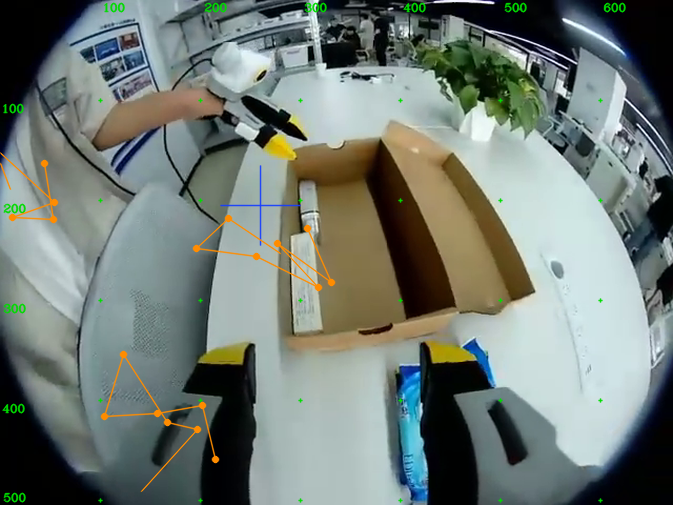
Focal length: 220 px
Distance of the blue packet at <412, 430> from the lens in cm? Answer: 15.4
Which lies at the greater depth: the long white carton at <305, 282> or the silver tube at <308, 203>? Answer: silver tube
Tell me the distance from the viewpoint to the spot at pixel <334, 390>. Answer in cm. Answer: 21.3
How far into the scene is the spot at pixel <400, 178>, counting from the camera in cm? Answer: 27.9
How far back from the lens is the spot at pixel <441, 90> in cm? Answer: 45.1
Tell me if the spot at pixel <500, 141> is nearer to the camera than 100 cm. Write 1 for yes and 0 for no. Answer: 1
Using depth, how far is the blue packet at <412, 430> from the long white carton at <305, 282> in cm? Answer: 19.2
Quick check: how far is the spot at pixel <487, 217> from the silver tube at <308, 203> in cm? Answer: 28.4
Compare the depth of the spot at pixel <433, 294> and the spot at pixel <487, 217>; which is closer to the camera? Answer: spot at pixel <433, 294>
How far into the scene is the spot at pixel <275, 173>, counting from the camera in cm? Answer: 44.2
